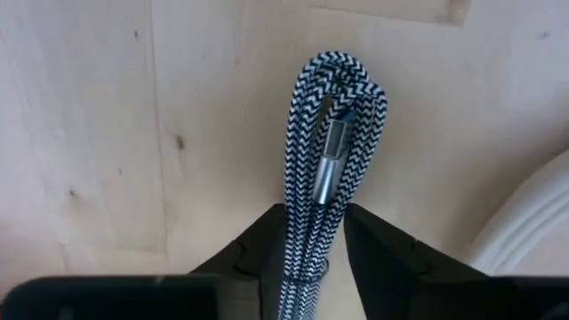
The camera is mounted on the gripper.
> Tell me if the point at column 110, row 206 is farther away than the point at column 376, row 98. Write 1 for yes and 0 for no.
1
> Along the viewing direction, how far away is the point at column 191, row 121?
0.098 m
> Checking: how far is the point at column 519, row 28 from my camera right now?
0.085 m
> Is the point at column 165, row 64 farther from the camera than the point at column 259, row 208, or is it the other way around?
the point at column 259, row 208
> the point at column 40, row 76 further than 0.043 m from cam
Write 1 for yes and 0 for no.
1
